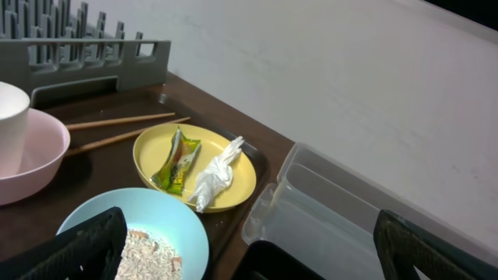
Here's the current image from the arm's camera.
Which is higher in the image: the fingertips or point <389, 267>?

the fingertips

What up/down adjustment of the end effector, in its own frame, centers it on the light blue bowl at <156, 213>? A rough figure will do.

down 0.11 m

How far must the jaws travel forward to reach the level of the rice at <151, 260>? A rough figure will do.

approximately 0.10 m

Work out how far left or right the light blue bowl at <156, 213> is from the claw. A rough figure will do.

left 0.09 m

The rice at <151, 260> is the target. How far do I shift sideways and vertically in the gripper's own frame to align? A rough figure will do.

left 0.09 m and down 0.13 m

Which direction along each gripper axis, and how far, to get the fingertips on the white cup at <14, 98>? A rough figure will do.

left 0.22 m, up 0.01 m and forward 0.15 m

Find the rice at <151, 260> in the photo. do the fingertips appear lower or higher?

higher

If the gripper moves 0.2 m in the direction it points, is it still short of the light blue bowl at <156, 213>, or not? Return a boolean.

false

